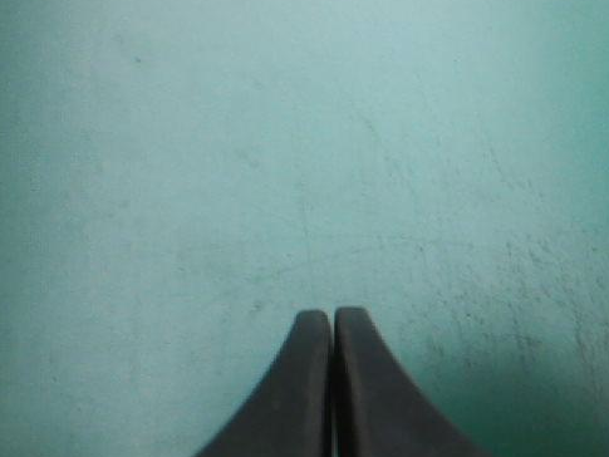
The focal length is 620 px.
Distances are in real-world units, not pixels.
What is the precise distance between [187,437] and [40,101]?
17.3cm

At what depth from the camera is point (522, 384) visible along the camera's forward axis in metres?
0.369

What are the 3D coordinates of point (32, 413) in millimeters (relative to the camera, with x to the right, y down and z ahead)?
(-106, 72, 254)

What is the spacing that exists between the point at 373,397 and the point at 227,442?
21 mm

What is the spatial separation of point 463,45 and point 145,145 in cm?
27.8

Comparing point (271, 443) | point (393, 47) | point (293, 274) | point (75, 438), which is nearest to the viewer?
point (271, 443)

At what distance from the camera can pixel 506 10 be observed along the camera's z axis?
52.3cm

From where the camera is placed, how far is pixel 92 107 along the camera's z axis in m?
0.315

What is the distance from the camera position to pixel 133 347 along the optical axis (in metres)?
0.280

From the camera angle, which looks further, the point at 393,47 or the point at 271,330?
the point at 393,47

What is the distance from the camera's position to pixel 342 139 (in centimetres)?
38.2

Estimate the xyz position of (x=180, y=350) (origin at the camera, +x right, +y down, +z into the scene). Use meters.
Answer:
(-0.056, 0.055, 0.288)

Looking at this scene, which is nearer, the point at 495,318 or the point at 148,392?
the point at 148,392

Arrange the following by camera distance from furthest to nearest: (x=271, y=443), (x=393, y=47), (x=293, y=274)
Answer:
(x=393, y=47) > (x=293, y=274) > (x=271, y=443)

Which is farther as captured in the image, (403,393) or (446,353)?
(446,353)

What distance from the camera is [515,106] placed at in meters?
0.475

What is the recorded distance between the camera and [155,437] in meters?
0.270

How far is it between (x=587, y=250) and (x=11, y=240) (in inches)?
14.53

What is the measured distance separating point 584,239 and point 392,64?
0.188 meters

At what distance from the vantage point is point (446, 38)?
47.0 centimetres

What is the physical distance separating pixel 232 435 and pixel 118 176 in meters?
0.249

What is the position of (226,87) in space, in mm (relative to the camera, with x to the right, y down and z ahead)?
(-45, -82, 358)

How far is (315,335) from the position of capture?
0.341 feet
